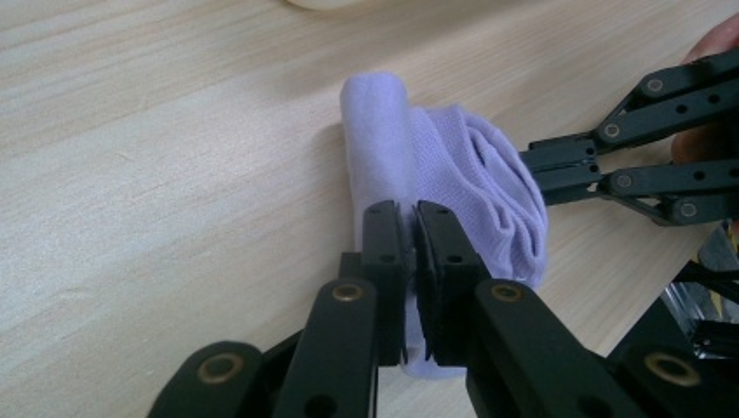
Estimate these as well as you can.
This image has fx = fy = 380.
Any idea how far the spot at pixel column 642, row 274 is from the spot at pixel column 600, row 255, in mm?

~35 mm

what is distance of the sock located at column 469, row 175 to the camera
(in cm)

12.6 cm, roughly.

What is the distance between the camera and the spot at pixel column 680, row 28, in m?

Around 0.261 m.

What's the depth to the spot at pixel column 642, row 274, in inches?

Close to 8.4 in.

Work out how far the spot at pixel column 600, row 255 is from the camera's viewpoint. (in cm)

About 20.2 cm from the camera.

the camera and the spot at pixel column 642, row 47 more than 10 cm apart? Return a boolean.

True

